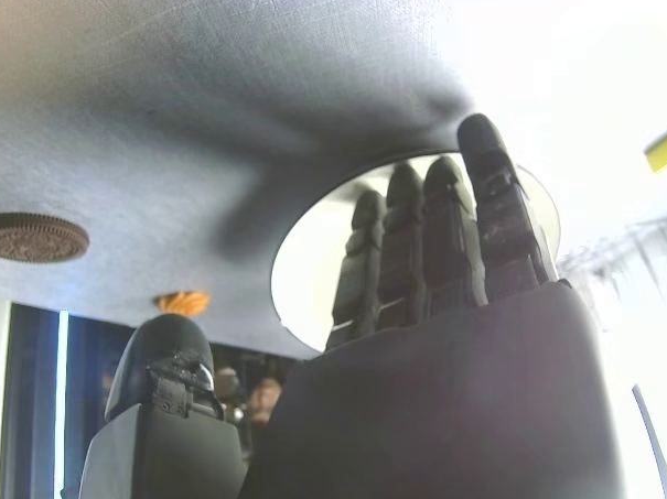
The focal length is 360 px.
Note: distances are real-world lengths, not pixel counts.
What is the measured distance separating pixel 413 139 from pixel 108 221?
164 mm

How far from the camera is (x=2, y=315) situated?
493 millimetres

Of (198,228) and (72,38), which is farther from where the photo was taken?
(198,228)

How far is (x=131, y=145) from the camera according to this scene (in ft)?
0.501

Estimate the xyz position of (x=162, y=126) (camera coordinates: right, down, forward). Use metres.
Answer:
(-0.064, -0.047, 0.146)

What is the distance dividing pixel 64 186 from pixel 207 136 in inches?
2.73

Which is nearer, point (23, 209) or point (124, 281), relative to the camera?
point (23, 209)

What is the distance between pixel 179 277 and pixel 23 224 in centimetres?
11.9

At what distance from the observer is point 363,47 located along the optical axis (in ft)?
0.424

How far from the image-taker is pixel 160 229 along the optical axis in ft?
0.714

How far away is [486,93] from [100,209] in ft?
0.628

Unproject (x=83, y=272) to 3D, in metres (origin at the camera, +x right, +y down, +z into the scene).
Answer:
(-0.164, 0.016, 0.251)

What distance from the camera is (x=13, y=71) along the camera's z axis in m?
0.115

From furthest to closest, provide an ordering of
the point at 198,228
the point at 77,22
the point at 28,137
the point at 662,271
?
the point at 662,271, the point at 198,228, the point at 28,137, the point at 77,22

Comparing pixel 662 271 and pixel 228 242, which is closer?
pixel 228 242

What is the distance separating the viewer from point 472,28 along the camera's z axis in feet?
0.423

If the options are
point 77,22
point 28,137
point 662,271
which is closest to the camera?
point 77,22

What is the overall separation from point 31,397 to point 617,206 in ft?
2.331

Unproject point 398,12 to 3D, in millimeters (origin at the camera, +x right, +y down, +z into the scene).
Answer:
(21, -76, 119)

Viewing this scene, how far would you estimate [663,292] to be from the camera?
1.629ft

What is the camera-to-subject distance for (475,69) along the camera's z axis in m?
0.147

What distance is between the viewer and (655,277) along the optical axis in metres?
0.505

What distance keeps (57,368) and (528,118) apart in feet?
2.060
